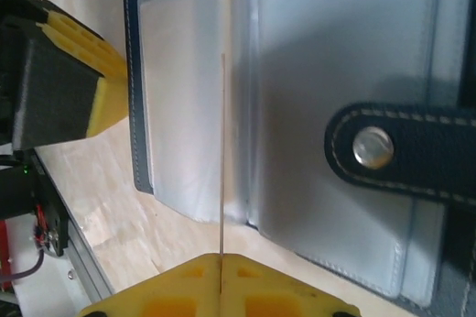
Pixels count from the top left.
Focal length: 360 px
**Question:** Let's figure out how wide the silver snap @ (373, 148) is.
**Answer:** about 1.0cm

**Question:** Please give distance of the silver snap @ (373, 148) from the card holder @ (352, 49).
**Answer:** about 2.9cm

